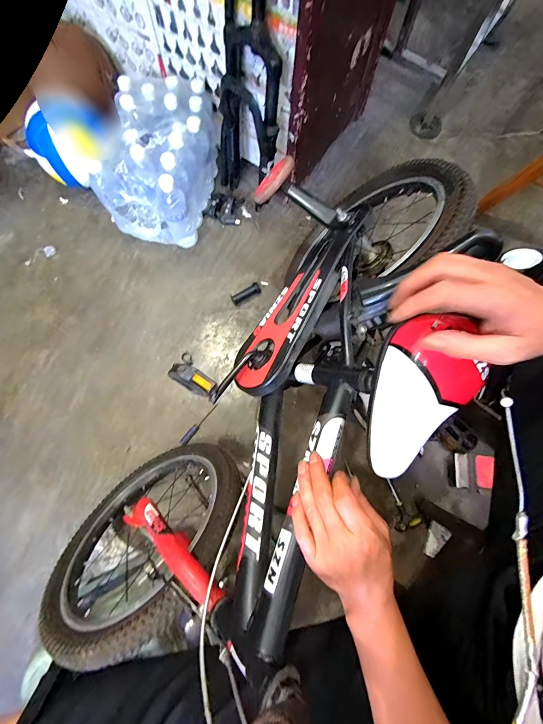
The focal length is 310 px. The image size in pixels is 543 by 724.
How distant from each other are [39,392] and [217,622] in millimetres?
726

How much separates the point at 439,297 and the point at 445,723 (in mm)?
396

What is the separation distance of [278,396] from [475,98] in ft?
3.791

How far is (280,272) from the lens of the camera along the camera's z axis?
2.926 feet

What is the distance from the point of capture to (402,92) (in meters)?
1.043

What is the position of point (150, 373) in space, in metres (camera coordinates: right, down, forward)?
(-0.319, 0.031, 0.824)

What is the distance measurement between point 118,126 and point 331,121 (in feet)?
1.882

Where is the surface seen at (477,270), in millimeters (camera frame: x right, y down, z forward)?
(176, -78, 268)

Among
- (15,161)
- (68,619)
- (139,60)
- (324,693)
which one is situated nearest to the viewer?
(324,693)

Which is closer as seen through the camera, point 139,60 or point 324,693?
point 324,693

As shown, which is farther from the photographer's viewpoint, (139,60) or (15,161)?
(15,161)

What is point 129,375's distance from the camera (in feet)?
2.682

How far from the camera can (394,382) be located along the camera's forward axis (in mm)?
355

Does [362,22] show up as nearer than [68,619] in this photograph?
No

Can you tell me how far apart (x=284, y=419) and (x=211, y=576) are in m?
0.437

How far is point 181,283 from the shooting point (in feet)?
2.904

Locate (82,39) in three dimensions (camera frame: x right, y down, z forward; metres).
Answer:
(-0.440, -0.752, 0.729)

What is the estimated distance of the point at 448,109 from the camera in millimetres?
979

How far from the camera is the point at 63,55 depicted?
2.396ft

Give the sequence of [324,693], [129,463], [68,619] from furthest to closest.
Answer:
[129,463], [68,619], [324,693]

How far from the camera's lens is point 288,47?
0.627 m

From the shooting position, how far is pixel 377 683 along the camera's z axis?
0.309 meters

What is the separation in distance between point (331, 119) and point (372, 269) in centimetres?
57.5
